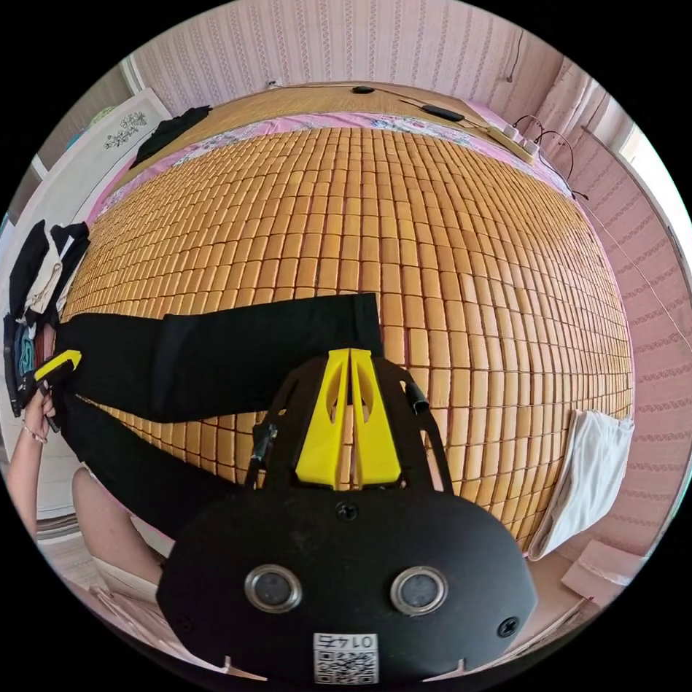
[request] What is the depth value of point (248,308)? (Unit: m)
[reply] 0.214 m
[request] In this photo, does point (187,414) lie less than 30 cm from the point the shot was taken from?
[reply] yes
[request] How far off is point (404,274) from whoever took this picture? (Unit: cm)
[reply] 22.6 cm
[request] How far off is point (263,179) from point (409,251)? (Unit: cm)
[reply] 29.4 cm
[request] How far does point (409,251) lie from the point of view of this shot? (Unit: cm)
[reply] 23.3 cm
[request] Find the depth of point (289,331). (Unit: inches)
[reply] 7.9 in
